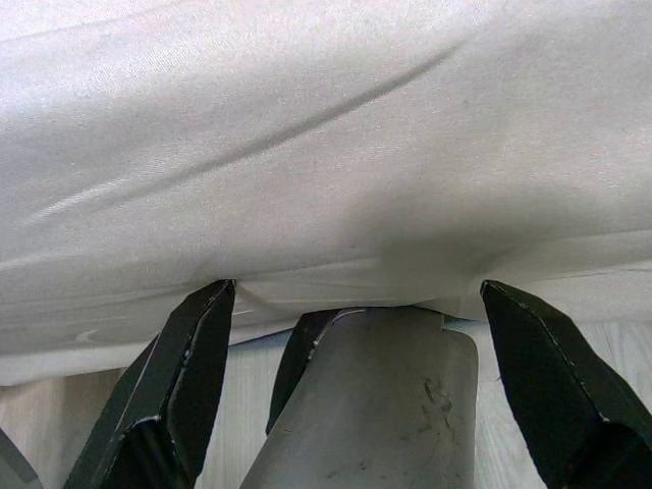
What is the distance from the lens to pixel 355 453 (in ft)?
0.392

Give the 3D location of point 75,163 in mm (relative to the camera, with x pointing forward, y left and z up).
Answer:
(69, 42, 13)

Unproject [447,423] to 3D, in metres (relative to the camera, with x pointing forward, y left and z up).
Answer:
(0.140, -0.042, -0.063)

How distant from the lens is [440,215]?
0.086 meters

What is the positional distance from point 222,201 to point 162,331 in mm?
28

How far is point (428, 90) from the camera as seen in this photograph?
6.3 cm

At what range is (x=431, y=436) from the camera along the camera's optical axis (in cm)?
13.1

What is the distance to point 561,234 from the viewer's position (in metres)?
0.095

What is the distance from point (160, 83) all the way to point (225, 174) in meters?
0.018

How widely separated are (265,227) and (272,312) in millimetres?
68

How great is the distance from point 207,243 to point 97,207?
2.2cm

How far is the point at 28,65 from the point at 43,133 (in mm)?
10

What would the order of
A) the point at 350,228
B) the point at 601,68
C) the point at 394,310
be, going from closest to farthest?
the point at 601,68, the point at 350,228, the point at 394,310

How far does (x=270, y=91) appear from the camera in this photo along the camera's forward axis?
0.063m

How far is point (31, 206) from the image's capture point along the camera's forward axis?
0.246 feet

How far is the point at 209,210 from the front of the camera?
0.079 meters

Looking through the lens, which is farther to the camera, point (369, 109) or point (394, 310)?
point (394, 310)

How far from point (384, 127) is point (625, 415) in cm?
6.0

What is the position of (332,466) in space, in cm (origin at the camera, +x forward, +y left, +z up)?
(11.6, -0.2, -6.5)

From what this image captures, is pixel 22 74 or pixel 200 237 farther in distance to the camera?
pixel 200 237

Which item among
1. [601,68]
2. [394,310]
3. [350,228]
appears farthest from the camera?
[394,310]

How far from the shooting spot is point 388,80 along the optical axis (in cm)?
6.0

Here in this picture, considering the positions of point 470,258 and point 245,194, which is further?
point 470,258
